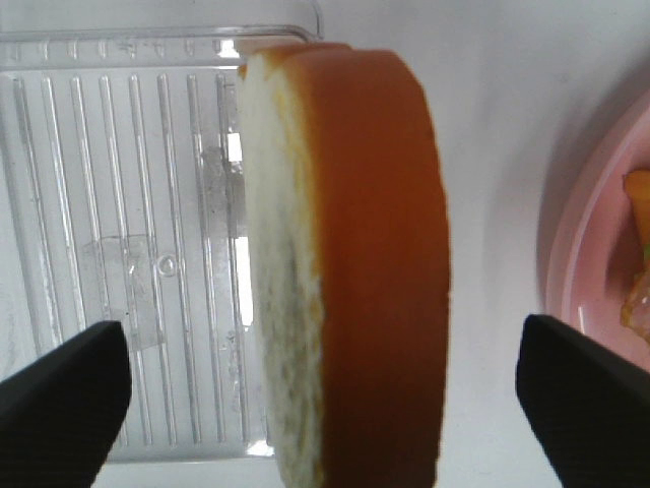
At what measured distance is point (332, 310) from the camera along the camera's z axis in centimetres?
7.3

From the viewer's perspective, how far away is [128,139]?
200 millimetres

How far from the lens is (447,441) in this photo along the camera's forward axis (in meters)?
0.234

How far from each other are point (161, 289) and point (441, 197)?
16.5 centimetres

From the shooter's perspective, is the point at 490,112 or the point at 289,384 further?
the point at 490,112

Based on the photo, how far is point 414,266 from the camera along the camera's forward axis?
0.074 meters

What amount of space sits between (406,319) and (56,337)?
194 millimetres

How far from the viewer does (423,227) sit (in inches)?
2.95

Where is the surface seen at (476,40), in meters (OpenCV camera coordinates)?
(0.060, -0.071, 0.196)

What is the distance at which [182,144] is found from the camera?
20.1 cm

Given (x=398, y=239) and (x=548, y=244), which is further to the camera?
(x=548, y=244)

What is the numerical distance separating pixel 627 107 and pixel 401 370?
0.182 m

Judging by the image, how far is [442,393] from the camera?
0.077 m

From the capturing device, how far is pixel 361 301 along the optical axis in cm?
7.3

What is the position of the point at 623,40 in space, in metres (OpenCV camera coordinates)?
(0.117, -0.071, 0.198)

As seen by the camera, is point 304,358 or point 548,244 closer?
point 304,358

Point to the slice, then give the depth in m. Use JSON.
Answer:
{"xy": [350, 255], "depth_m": 0.073}

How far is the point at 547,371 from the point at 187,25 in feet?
0.549
